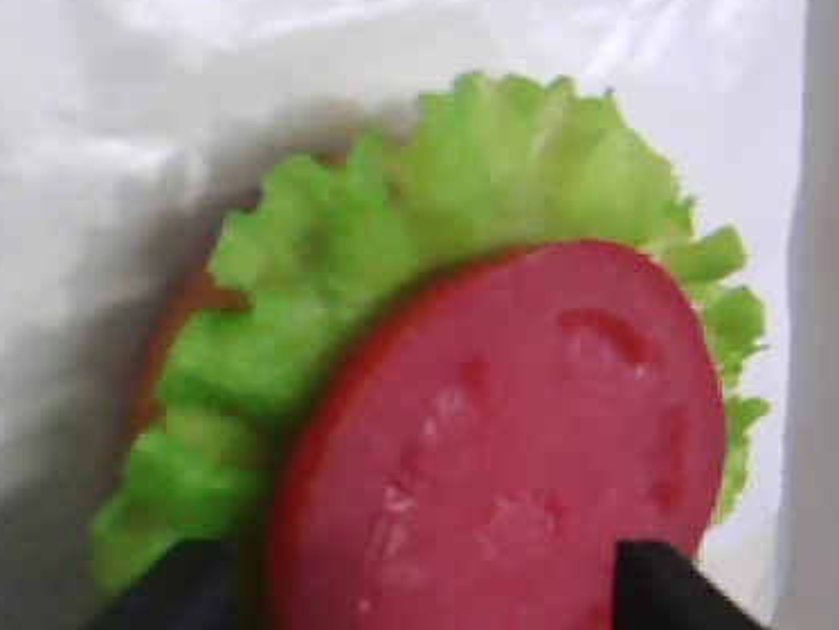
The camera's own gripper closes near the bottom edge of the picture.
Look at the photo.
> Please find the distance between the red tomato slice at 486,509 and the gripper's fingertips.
~0.032 metres.
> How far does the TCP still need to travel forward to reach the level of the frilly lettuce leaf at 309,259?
~0.026 metres.
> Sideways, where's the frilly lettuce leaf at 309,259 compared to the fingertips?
Left 0.014 metres.
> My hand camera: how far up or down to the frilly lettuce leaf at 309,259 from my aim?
Up 0.033 metres.
